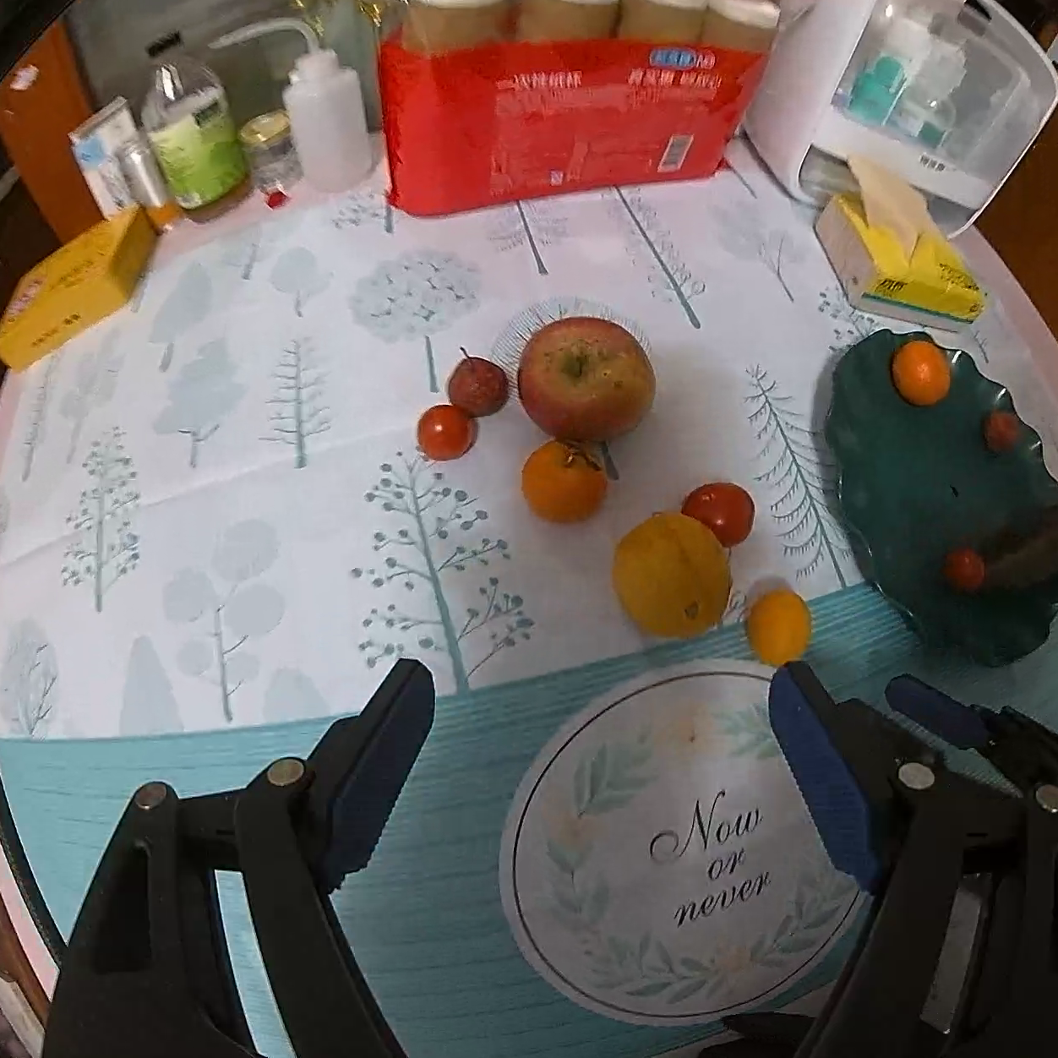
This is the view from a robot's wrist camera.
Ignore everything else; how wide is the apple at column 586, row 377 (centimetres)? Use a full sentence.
The physical width of the apple at column 586, row 377 comes out to 6.4cm.

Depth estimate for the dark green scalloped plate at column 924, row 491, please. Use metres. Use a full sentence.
Looking through the camera, the dark green scalloped plate at column 924, row 491 is about 0.292m away.

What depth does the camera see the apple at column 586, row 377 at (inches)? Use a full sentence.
From the viewpoint of this photo, the apple at column 586, row 377 is 9.0in away.

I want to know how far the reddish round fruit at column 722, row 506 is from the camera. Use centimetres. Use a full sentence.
Along the camera's viewing axis, the reddish round fruit at column 722, row 506 is 24.5cm out.

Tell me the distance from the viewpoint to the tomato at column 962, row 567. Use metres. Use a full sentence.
Looking through the camera, the tomato at column 962, row 567 is about 0.257m away.

